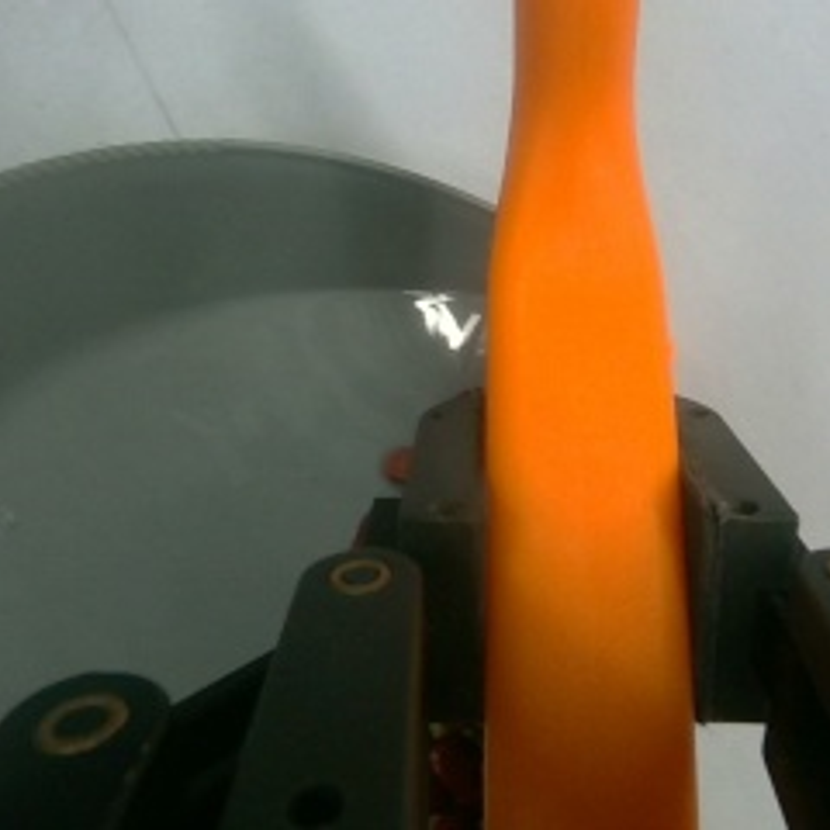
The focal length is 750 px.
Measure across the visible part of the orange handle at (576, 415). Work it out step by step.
True span ≈ 2.2 cm
Edge pixels: (489, 415), (672, 415)
Span in the image = 672 - 489 = 183 px
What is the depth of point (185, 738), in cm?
6.1
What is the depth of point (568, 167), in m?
0.098
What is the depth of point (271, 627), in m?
0.150
